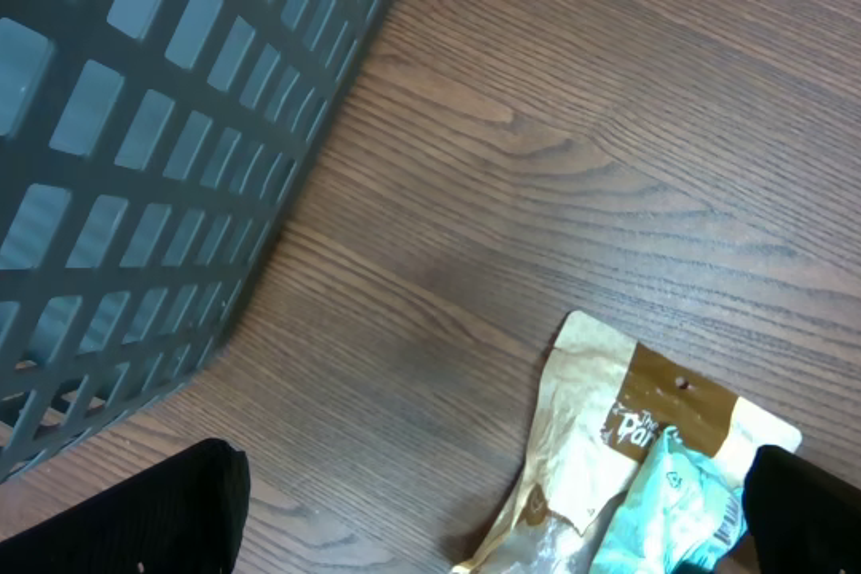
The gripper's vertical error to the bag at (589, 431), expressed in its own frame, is 14.4cm down.
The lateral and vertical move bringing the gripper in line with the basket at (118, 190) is 12.0cm to the left and 2.7cm up.
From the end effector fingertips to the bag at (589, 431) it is 23.4cm.
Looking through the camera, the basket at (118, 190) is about 16.7cm away.
